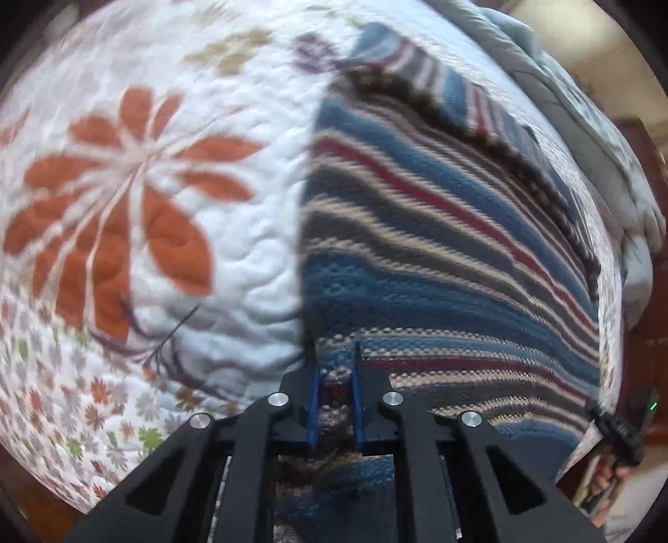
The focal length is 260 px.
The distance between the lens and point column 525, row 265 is 0.194 metres.
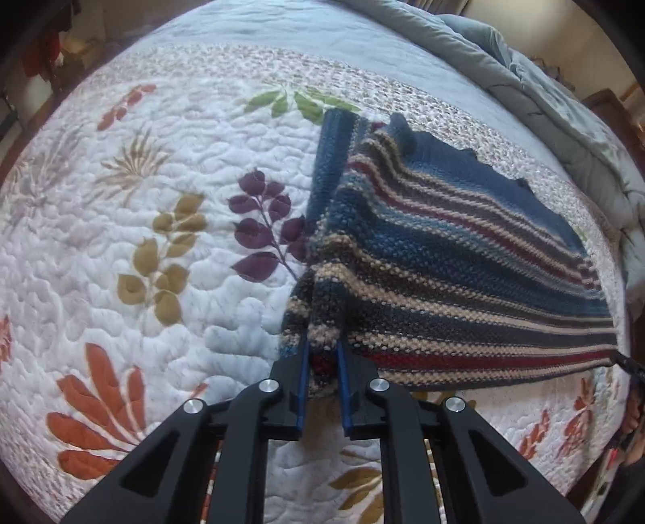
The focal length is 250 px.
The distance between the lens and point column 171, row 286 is 0.138 metres.
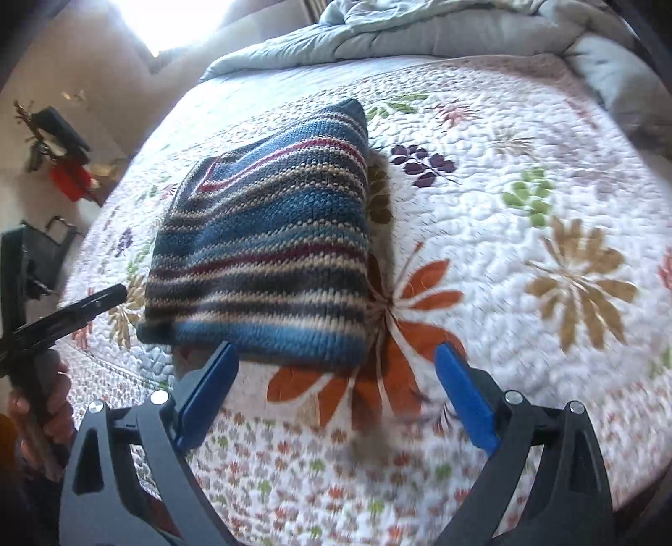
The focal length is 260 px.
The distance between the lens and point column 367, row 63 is 0.567 metres.
